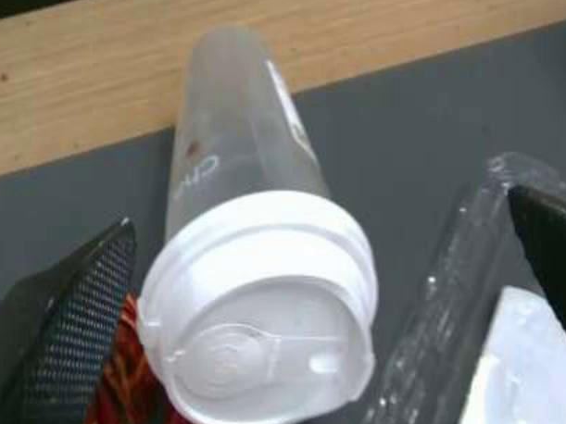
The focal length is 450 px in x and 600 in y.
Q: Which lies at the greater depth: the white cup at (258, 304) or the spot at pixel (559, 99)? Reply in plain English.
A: Between the white cup at (258, 304) and the spot at pixel (559, 99), the greater distance from the camera belongs to the spot at pixel (559, 99).
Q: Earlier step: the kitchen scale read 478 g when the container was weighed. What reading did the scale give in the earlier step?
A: 478 g
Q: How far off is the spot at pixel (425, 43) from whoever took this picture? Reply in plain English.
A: The spot at pixel (425, 43) has a depth from the camera of 35.7 centimetres.
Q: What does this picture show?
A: A translucent cup with a white lid lies on its side on a dark grey surface between the gripper's fingers, with clear plastic and a white object to the right, something red at the lower left and a strip of light wood behind.
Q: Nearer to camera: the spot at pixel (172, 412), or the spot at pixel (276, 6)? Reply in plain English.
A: Of the spot at pixel (276, 6) and the spot at pixel (172, 412), the one nearer the lens is the spot at pixel (172, 412).
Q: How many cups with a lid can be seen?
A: There is one lidded cup.
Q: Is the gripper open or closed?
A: It is open.
